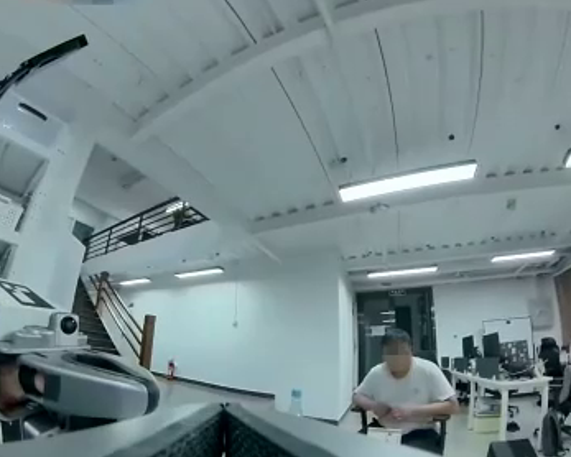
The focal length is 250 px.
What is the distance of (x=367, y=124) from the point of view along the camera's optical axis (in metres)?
2.147

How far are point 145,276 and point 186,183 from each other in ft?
13.341

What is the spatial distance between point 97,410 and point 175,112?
6.537ft

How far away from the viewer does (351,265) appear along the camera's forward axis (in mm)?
4825

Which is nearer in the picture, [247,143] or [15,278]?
[15,278]

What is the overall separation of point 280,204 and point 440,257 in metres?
3.111

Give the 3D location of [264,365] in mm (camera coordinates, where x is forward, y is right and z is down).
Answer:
(3854, -300, 2364)

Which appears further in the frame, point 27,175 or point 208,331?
point 208,331

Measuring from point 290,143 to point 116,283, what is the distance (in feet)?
17.990

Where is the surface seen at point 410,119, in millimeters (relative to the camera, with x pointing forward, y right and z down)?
(2071, 1068, -942)

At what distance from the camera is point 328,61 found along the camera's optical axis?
1.672 metres

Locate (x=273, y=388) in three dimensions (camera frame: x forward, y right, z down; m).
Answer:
(3.608, -0.097, 2.665)

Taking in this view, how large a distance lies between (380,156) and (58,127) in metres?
2.571

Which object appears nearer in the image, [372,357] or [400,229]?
[400,229]

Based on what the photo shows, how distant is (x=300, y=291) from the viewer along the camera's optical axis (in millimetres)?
4247

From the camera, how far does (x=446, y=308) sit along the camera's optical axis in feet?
15.643

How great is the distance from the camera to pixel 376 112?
80.26 inches

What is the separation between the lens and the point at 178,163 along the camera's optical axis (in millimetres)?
2374

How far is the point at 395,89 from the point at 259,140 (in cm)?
120.5

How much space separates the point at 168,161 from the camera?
89.28 inches

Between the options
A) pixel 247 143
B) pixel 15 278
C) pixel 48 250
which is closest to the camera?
pixel 15 278

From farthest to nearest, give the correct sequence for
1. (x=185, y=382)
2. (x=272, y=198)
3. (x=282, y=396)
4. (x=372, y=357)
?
(x=372, y=357), (x=185, y=382), (x=282, y=396), (x=272, y=198)

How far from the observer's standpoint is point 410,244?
4.205 metres
